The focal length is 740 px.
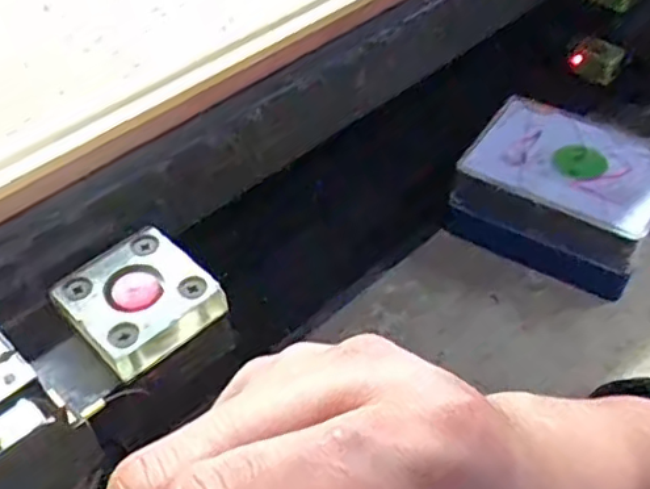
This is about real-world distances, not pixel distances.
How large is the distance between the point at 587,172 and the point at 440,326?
0.118 metres

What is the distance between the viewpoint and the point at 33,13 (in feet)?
0.985

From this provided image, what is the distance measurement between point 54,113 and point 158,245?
56 mm

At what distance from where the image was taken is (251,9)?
29.2 centimetres

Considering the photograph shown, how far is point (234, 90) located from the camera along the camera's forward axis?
27.1cm

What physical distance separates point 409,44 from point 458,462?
0.743 ft

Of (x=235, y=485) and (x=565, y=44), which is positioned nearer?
(x=235, y=485)

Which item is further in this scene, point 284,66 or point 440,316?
point 440,316

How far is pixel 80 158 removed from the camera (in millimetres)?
240

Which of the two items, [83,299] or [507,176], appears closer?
[83,299]

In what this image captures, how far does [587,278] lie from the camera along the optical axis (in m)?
0.405

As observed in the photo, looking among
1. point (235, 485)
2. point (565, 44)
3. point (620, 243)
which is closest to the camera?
point (235, 485)

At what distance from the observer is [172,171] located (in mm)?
263

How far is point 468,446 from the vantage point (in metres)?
0.137

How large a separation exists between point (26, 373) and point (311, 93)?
151mm

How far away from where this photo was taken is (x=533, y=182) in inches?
15.92

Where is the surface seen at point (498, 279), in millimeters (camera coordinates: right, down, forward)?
(98, 20, 417)

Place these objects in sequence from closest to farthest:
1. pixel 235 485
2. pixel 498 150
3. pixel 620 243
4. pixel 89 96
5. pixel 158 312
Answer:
pixel 235 485, pixel 158 312, pixel 89 96, pixel 620 243, pixel 498 150

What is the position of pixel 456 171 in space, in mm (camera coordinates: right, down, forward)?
(75, -41, 422)

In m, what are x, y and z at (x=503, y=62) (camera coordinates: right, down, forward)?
(0.111, -0.113, 0.463)

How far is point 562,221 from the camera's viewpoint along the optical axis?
393mm

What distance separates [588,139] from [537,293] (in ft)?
0.307

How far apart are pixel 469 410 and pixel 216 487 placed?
0.050 meters
